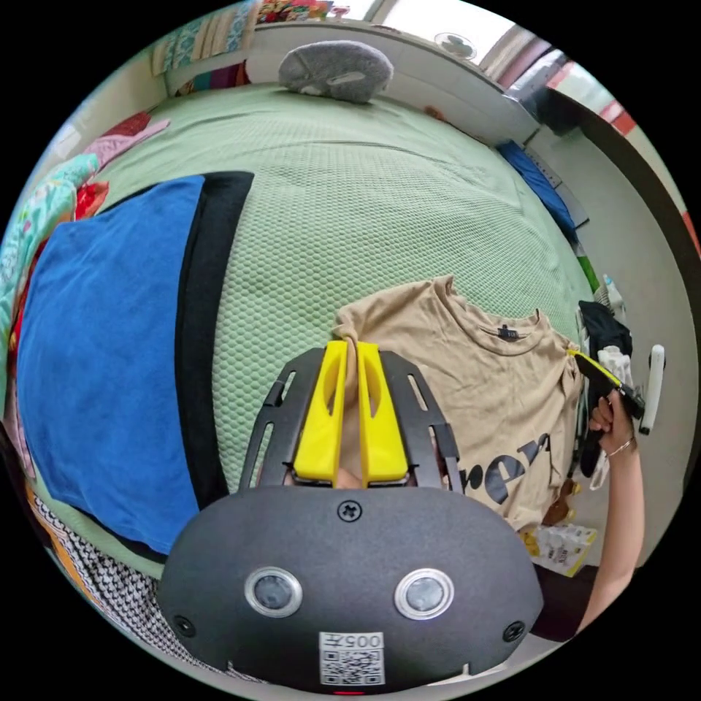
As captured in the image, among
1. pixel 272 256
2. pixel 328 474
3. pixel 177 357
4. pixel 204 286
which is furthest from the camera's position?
pixel 272 256

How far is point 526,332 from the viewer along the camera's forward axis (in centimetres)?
24.0

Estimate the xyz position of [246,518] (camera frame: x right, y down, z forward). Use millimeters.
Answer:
(-29, 45, 41)

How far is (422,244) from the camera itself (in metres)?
0.22

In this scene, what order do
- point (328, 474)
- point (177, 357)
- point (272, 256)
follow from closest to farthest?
point (328, 474)
point (177, 357)
point (272, 256)

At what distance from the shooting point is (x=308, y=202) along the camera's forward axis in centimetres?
19.3

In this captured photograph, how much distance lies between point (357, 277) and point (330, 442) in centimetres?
16.3

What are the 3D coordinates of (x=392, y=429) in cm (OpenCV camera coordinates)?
(1.5, 2.9, 7.5)

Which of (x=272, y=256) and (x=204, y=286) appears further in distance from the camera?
(x=272, y=256)

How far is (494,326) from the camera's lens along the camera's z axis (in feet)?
0.74

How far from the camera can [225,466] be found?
0.450ft

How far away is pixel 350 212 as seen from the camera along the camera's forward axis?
0.20 metres

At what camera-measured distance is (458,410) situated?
0.660ft

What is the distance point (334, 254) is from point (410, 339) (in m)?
0.11

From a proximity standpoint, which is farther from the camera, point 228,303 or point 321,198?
point 321,198

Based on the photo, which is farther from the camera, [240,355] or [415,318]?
[415,318]

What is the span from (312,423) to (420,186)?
0.38m

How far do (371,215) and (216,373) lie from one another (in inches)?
9.12

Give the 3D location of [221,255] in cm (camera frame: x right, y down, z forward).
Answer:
(-11.5, -8.5, 14.5)

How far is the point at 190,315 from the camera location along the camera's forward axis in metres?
0.12

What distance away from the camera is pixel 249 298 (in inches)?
6.23

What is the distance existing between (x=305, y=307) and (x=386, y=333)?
0.08 meters

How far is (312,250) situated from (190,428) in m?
0.18
